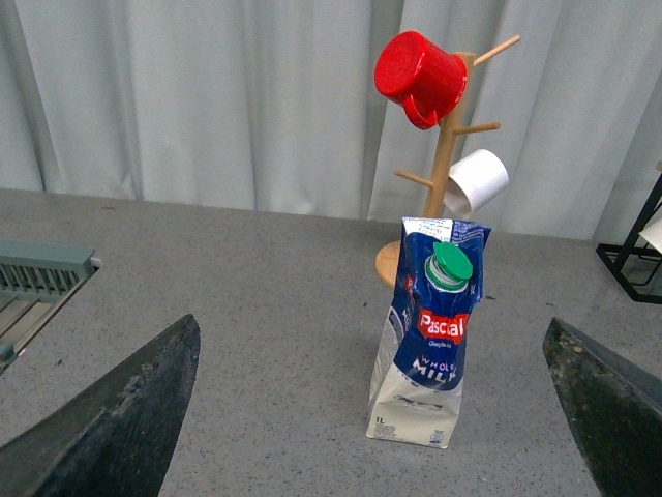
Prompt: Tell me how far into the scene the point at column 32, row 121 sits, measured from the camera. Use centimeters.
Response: From the viewpoint of this photo, the point at column 32, row 121 is 69.7cm away.

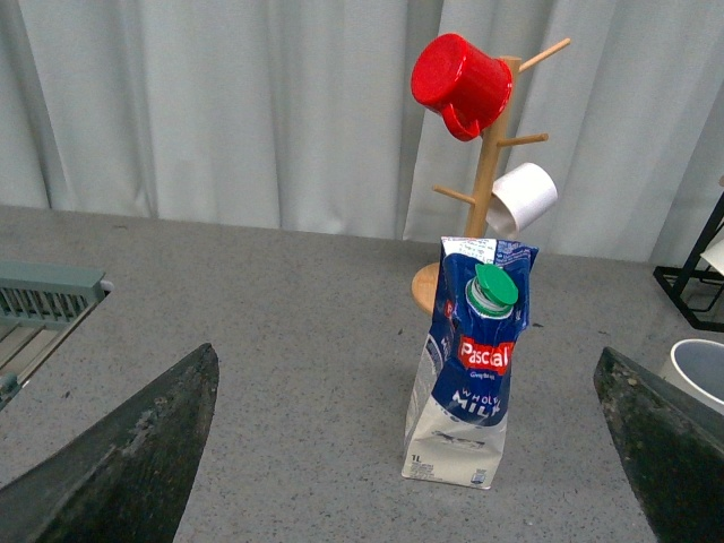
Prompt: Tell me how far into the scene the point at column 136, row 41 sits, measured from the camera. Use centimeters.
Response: From the viewpoint of this photo, the point at column 136, row 41 is 60.5cm away.

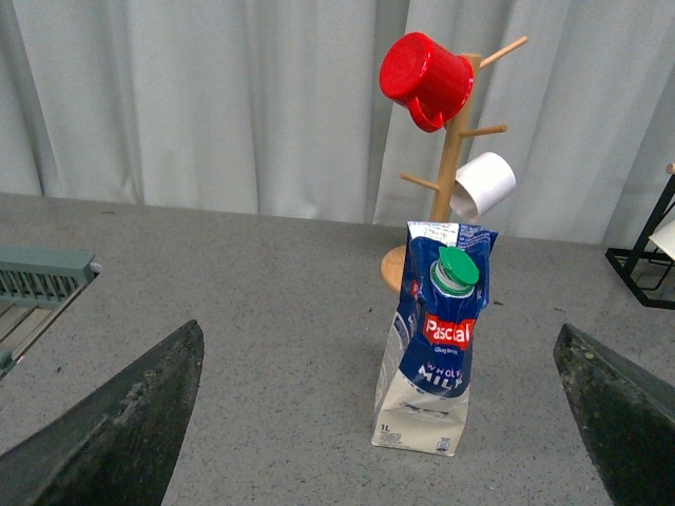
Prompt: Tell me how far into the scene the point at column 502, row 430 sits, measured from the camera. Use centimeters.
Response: From the viewpoint of this photo, the point at column 502, row 430 is 39.9cm away.

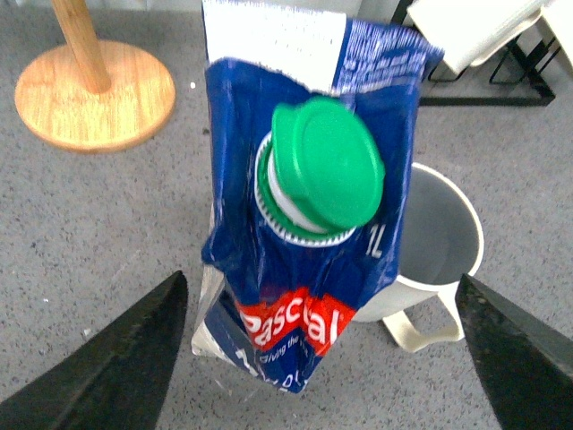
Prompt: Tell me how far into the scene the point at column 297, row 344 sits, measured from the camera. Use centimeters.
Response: From the viewpoint of this photo, the point at column 297, row 344 is 10.5cm away.

